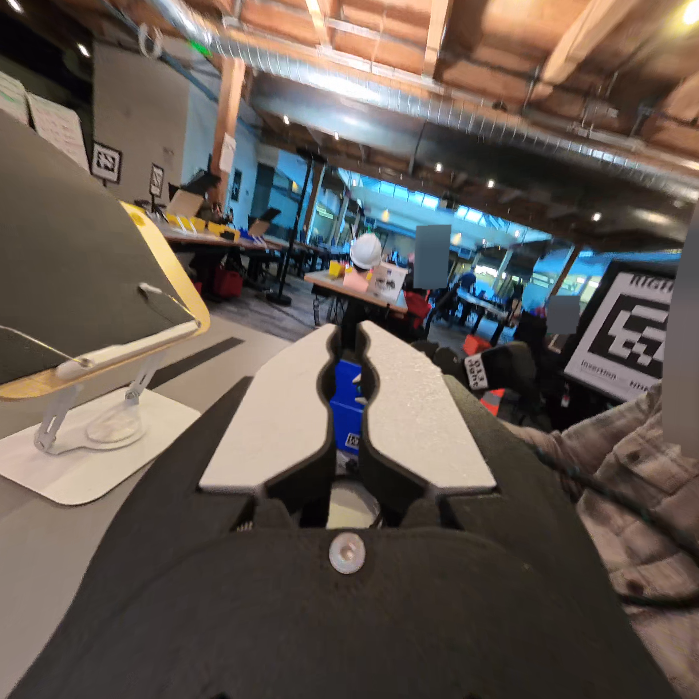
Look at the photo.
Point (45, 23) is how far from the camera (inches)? 187.1 inches
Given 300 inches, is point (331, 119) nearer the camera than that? yes
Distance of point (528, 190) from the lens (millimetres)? 4098 millimetres
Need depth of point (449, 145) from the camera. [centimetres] 391.6 centimetres
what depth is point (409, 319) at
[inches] 108.4 inches
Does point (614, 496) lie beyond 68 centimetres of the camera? no
